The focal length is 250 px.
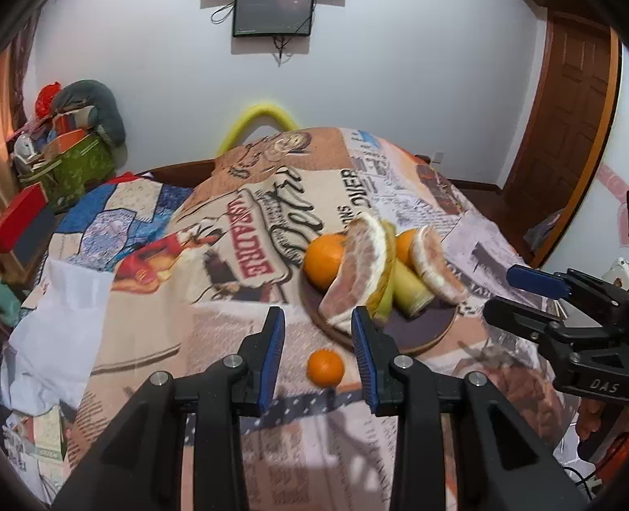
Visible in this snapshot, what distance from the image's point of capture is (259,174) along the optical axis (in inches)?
21.05

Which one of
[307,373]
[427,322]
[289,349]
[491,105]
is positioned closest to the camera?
[307,373]

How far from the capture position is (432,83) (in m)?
1.199

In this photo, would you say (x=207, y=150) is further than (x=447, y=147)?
No

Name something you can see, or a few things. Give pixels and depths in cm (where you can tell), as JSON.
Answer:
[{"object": "wooden door", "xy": [572, 122]}, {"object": "white sheet", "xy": [62, 334]}, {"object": "round dark plate", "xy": [417, 334], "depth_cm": 24.1}, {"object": "small loose orange", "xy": [325, 368], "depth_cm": 19.5}, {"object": "red box", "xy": [21, 216]}, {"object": "newspaper-print cloth", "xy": [221, 248], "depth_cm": 30.6}]

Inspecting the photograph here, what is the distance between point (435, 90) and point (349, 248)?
1.636 metres

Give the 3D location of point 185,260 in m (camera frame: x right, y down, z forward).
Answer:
(-0.165, 0.007, 0.291)

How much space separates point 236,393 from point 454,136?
2013 millimetres

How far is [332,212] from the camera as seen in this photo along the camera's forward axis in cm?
42.5

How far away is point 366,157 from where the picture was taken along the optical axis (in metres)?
0.578

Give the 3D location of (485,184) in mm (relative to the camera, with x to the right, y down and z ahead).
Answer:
(1584, -657, 1869)

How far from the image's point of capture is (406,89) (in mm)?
1230

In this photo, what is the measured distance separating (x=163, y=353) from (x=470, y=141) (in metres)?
2.163

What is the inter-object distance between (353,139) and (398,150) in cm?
13.7

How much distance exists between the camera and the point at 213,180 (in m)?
0.554

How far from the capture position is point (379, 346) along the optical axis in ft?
0.281

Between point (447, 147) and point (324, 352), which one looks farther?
point (447, 147)

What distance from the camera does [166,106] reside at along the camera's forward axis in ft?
3.420
